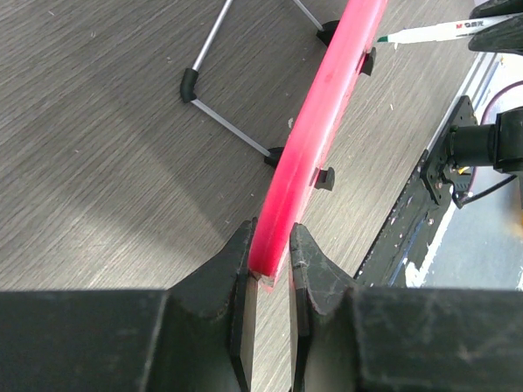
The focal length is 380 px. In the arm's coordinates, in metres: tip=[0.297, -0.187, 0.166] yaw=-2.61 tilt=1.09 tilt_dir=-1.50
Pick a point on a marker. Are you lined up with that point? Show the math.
Marker: pixel (448, 31)
Where the gripper would land if lowered straight down: (132, 217)
Error right in the picture ~ 0.128 m
Error up in the picture ~ 0.114 m
Picture right, in the arm's axes = (cos(yaw), sin(yaw)) = (cos(-2.61), sin(-2.61)) = (-0.862, -0.507)
Picture up, in the arm's axes = (-sin(yaw), cos(yaw)) = (0.507, -0.862)
Move = error right * picture right + error up * picture up = 0.128 * (-0.862, -0.507) + 0.114 * (0.507, -0.862) = (-0.053, -0.163) m
Goal = tip + move = (0.297, -0.187) + (-0.053, -0.163) = (0.244, -0.350) m
Distance to move = sqrt((-0.053)**2 + (-0.163)**2) = 0.171 m
Lined up (within 0.02 m)? 0.171 >= 0.02, so no
